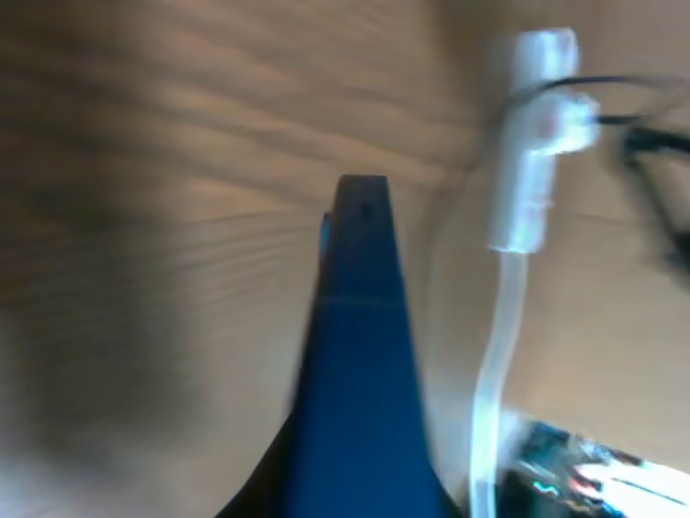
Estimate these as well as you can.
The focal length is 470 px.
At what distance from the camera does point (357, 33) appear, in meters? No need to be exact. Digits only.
0.22
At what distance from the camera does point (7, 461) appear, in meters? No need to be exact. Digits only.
0.13
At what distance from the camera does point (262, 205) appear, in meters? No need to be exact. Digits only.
0.19
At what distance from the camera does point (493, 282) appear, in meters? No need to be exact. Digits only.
0.50
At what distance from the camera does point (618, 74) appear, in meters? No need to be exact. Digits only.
0.75
